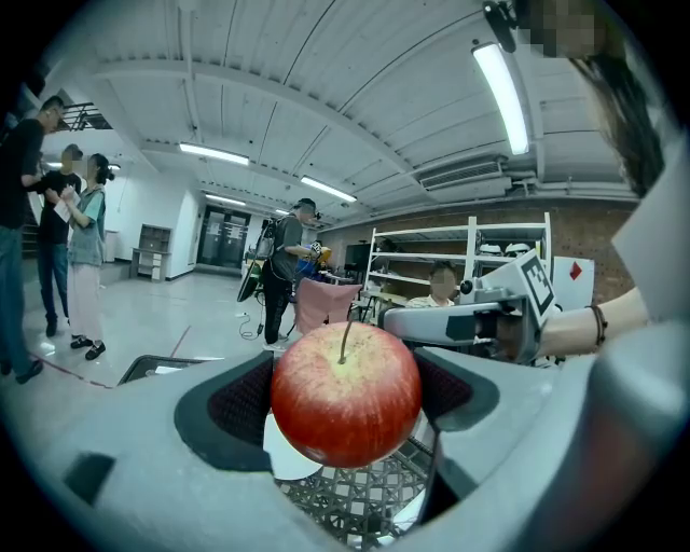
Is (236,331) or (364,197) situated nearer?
(236,331)

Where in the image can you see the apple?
(346, 394)

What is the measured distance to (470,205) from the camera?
8.290ft

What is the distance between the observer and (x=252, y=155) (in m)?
2.599

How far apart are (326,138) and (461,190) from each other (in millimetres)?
2417

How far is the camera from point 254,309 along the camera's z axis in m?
2.796

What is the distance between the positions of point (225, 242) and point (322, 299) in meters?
5.582

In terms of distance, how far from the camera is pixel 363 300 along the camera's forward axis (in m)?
3.427

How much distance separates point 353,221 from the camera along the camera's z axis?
5247 mm

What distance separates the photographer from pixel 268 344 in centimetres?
161.8

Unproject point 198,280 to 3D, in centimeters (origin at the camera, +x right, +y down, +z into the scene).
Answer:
(-417.4, 25.7, 371.8)

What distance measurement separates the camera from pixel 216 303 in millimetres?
2569

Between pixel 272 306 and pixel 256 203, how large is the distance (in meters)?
4.927

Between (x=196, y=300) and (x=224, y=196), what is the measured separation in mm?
3428

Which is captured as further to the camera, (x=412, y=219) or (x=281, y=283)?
(x=412, y=219)

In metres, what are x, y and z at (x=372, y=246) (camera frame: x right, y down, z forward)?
(0.624, -0.589, 3.675)

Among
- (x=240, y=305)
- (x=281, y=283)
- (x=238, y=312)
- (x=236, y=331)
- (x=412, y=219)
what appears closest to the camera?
(x=281, y=283)

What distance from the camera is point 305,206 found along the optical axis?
167.1cm
